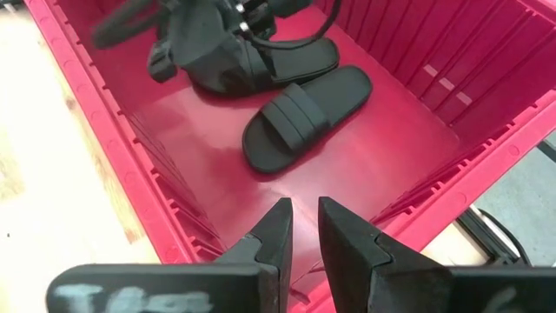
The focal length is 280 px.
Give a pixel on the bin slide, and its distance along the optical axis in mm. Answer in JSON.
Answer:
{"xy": [303, 117], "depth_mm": 391}

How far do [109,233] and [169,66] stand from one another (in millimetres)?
239

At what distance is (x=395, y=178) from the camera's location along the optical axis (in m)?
0.419

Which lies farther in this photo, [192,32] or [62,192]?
[62,192]

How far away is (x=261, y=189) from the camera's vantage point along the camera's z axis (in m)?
0.406

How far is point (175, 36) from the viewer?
0.234 meters

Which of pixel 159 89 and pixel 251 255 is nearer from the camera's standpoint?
pixel 251 255

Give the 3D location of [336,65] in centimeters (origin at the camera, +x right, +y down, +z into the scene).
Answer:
(9.6, -15.6, 47.3)

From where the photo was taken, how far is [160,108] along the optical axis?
45.7 centimetres

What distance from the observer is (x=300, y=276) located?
1.175 ft

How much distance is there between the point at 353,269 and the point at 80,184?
44.5cm

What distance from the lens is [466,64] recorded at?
14.94 inches

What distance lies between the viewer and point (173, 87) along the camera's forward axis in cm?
47.5

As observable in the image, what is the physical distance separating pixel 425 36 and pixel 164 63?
14.06 inches

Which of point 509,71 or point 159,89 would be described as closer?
point 509,71

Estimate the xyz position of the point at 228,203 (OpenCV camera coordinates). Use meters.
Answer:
(-0.071, 0.062, 0.395)

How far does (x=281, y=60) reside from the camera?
1.537 feet

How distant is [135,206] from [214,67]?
0.127 metres
